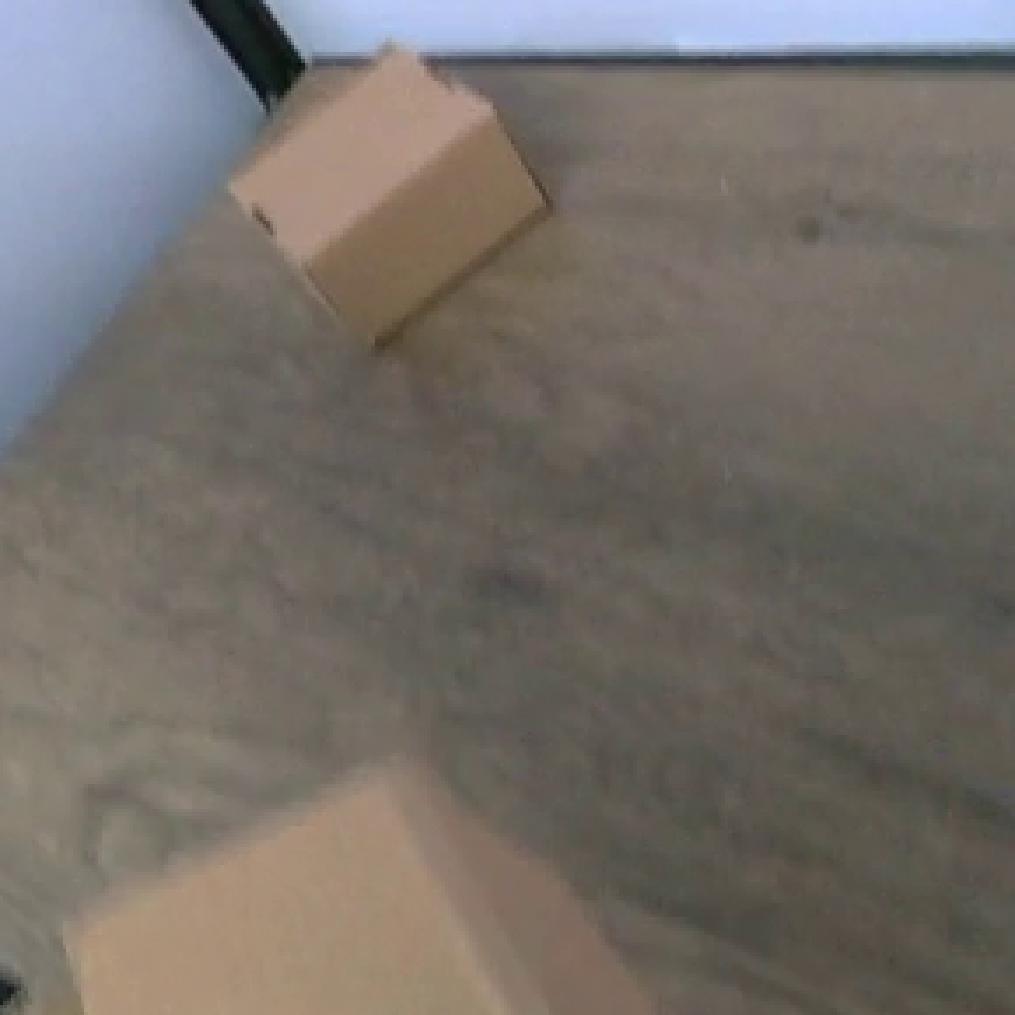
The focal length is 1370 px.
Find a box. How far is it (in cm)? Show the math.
Pixel: (386, 187)
Opposite edges: (294, 260), (488, 105)
Size in pixels = √((488 - 294)² + (260 - 105)²) = 248 px
True size ≈ 11.0 cm
Depth = focal length · true size / size in pixels = 1370 · 11.0 / 248 = 60.8 cm
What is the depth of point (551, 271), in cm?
61.6
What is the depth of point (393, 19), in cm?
81.1
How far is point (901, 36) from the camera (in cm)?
61.8
